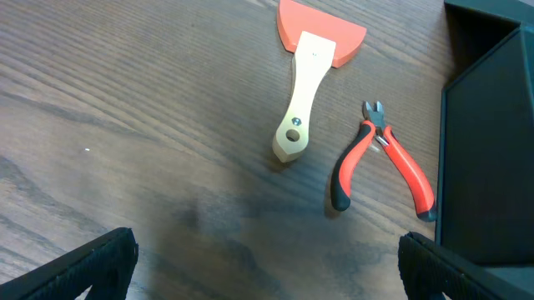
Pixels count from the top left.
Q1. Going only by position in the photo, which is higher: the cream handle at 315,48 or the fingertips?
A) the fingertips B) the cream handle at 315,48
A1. B

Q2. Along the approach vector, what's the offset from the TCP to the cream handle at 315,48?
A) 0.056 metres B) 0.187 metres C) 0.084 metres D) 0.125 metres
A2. B

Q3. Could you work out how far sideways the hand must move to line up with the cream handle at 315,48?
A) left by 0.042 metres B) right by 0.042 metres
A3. B

